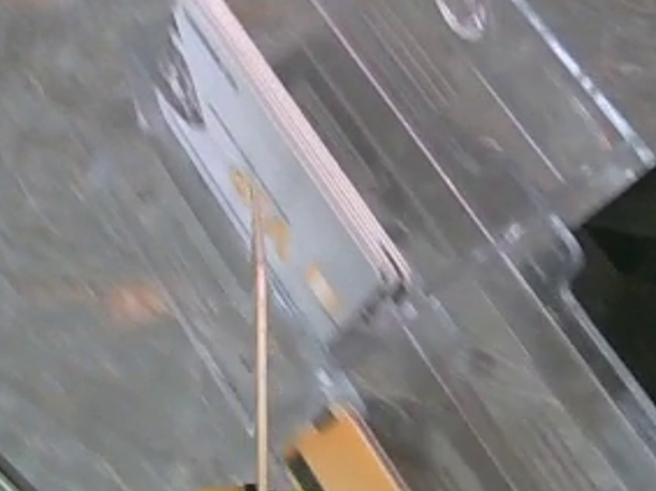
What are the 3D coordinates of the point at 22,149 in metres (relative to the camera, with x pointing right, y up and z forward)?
(-0.098, 0.031, 0.284)

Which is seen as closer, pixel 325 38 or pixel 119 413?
pixel 325 38

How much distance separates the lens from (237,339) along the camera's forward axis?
0.268 meters

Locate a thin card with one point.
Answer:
(260, 348)

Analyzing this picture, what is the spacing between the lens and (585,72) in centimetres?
28.0

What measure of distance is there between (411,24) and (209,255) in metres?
0.099

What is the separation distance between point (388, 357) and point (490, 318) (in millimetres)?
31

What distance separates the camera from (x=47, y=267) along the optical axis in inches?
10.85

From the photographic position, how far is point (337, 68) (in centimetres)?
21.5

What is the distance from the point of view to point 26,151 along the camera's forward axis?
0.931ft

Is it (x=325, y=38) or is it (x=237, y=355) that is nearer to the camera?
(x=325, y=38)

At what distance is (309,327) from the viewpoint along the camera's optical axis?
0.772 feet

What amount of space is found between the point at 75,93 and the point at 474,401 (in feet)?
0.512

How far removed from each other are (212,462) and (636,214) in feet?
0.473

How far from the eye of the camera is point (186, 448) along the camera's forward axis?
26.3 centimetres

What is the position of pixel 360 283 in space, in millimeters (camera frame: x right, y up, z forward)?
(7, -8, 206)

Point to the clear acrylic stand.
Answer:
(450, 209)

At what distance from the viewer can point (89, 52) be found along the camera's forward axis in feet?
0.951
